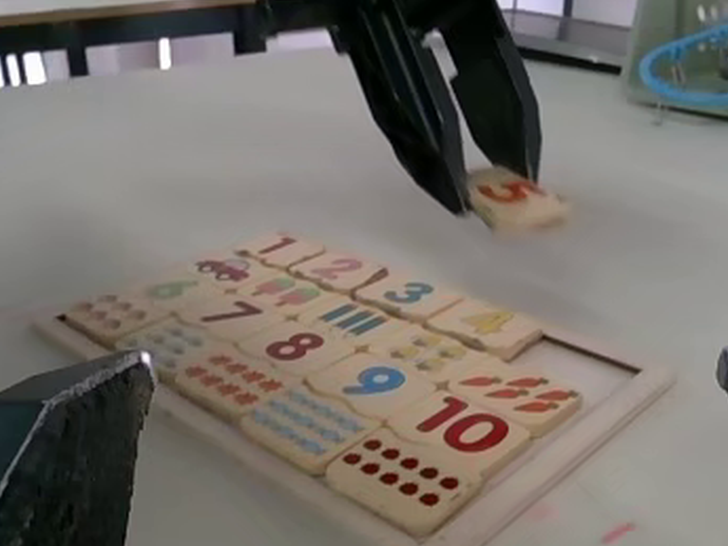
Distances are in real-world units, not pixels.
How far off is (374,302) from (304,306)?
26 millimetres

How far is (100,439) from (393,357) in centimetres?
19.5

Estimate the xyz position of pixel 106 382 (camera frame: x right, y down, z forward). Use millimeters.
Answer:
(-28, 12, 88)

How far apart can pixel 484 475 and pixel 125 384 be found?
0.14 meters

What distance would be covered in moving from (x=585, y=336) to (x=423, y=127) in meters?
0.10

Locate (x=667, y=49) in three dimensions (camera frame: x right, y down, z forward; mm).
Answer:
(215, -158, 594)

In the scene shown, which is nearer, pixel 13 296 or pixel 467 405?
pixel 467 405

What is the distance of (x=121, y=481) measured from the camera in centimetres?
9.2

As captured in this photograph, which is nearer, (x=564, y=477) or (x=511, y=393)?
(x=564, y=477)

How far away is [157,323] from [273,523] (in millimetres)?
117

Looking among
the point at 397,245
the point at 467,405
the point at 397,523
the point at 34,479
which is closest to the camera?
the point at 34,479

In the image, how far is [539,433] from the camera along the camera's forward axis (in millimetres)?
240

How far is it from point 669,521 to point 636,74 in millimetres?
480

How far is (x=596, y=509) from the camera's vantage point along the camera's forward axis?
0.703ft

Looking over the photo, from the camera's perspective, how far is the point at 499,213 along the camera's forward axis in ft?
0.83

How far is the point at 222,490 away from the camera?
0.733 ft

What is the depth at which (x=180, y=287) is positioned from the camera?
334 millimetres

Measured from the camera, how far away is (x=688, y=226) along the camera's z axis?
39.4cm

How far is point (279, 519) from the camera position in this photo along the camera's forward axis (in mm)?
212

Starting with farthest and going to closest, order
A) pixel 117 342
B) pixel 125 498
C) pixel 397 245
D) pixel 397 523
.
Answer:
1. pixel 397 245
2. pixel 117 342
3. pixel 397 523
4. pixel 125 498

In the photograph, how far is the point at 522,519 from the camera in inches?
8.32

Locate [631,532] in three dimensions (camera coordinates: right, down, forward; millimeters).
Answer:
(68, 66, 205)

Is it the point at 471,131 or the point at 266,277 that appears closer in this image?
the point at 471,131
